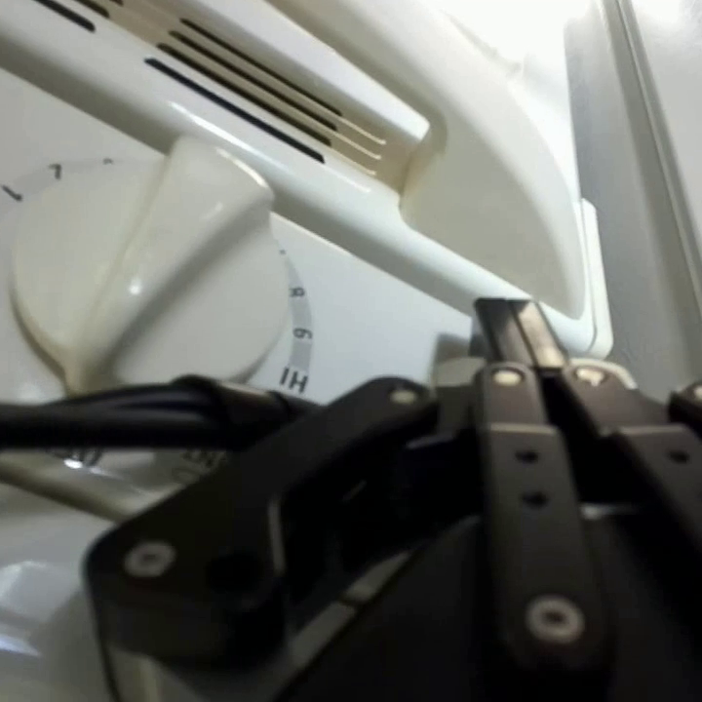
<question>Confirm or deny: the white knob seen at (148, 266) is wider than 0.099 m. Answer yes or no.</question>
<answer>No.</answer>
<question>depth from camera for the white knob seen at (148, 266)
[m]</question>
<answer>0.131 m.</answer>
